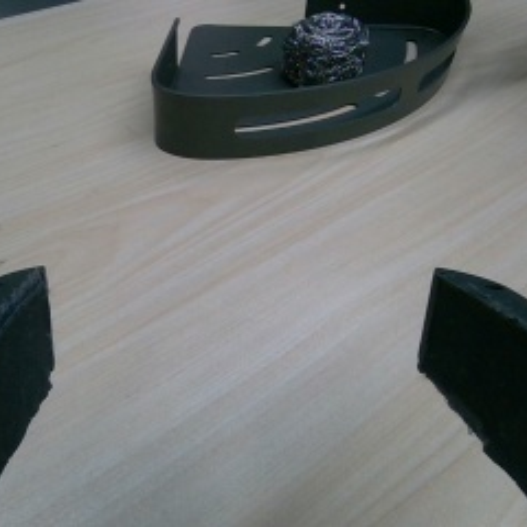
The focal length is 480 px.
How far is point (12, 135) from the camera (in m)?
0.315
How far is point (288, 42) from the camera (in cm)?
34.2
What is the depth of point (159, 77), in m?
0.300
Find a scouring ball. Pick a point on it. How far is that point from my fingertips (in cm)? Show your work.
Where the fingertips would meet: pixel (236, 295), depth ≈ 11.4 cm
Scouring ball: pixel (326, 42), depth ≈ 32.6 cm
Forward = object depth - fingertip depth = 32.6 - 11.4 = 21.2 cm
Right of the fingertips ≈ 8.0 cm
Down from the fingertips ≈ -15.9 cm
Straight-line distance = √(forward² + right² + down²) = √(21.2² + 8.0² + (-15.9)²) = 27.7 cm
